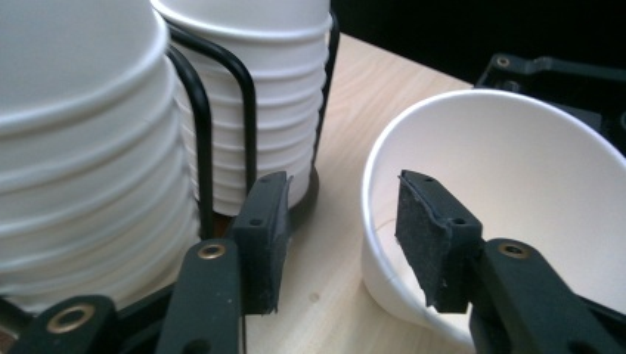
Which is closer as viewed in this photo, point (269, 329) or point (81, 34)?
point (81, 34)

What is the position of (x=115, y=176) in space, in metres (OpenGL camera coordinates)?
(-0.053, 0.000, -0.086)

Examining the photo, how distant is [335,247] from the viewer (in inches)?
8.59

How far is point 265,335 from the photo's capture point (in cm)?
17.2

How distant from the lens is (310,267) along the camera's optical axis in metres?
0.204

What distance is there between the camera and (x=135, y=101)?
0.271 ft

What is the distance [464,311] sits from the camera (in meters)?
0.077

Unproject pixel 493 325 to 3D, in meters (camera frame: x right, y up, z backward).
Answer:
(0.038, -0.031, -0.066)

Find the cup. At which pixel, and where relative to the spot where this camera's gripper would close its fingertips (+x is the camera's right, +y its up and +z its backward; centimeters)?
(518, 193), offset (9.3, -0.2, -4.7)

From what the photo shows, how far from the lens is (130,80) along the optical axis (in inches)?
3.06

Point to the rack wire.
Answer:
(250, 120)

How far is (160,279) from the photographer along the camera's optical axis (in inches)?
4.70

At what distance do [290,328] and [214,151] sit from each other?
10.5 centimetres

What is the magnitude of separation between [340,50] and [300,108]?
0.303 metres

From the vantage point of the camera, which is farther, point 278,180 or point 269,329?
point 269,329

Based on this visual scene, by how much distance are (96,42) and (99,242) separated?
0.184 ft

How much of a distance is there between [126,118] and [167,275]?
0.065 metres

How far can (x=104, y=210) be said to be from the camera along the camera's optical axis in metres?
0.090

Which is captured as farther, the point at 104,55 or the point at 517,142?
the point at 517,142
